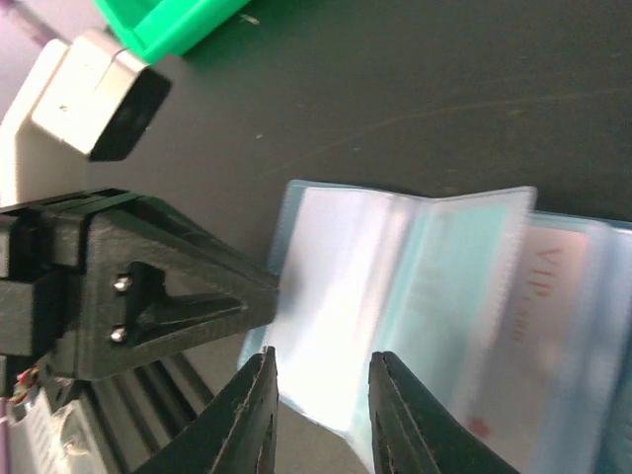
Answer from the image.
Question: hey which is further back, point (527, 52) or point (456, 303)
Answer: Point (527, 52)

Question: Point (611, 411) is how far from the camera?
Answer: 10.9 centimetres

Question: Is point (446, 167) less than 30 centimetres from the camera?
Answer: Yep

Question: the camera and point (280, 27) less than 54 centimetres apart?
Answer: Yep

Question: Do you think point (310, 72) or point (330, 333) is closer to the camera?
Answer: Point (330, 333)

Question: How far is point (611, 411) located from point (527, 52)?
Answer: 13.1 centimetres

